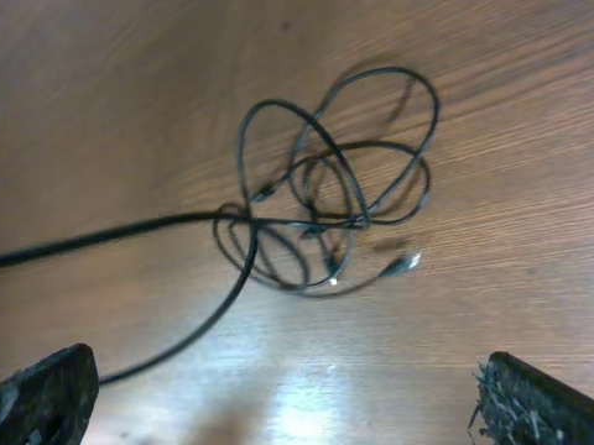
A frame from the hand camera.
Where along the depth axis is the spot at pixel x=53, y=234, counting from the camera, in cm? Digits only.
54.7
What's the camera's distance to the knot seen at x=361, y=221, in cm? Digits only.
31.3
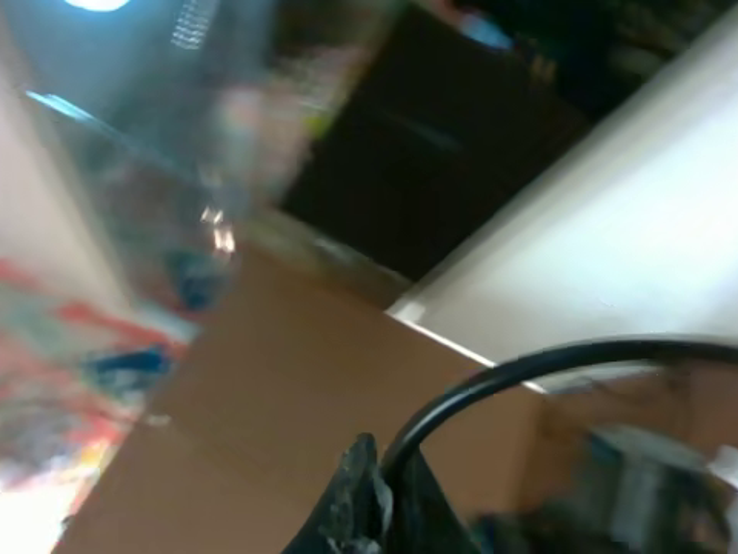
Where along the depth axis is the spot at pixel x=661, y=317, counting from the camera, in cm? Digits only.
74.9
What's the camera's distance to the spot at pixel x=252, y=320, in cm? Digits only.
104.7
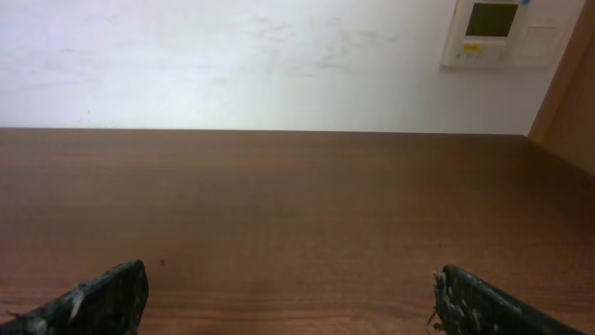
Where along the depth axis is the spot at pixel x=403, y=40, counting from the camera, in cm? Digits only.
55.2
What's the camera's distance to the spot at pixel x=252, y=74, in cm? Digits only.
56.8
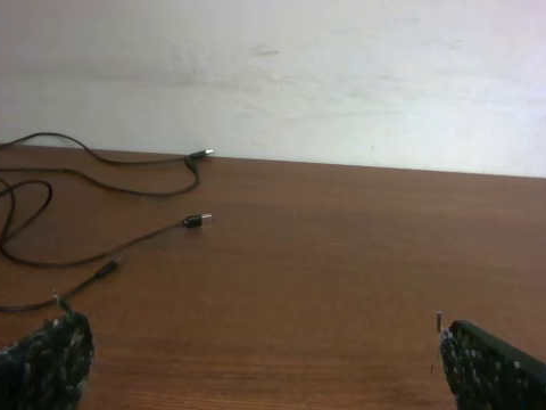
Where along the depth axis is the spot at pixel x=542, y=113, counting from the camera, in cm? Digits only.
56.6
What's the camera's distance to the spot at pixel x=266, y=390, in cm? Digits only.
26.5
